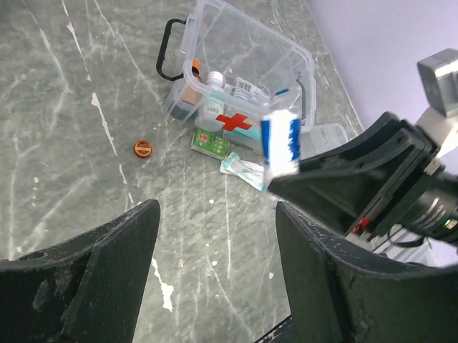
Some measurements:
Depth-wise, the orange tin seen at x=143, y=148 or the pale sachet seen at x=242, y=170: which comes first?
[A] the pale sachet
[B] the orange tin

[B]

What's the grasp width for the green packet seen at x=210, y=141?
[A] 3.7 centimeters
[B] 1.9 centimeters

[A]

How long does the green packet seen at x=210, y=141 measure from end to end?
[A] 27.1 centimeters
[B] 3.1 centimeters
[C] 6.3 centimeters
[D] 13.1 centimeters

[C]

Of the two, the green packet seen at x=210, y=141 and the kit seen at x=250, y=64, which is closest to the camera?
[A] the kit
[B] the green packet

[B]

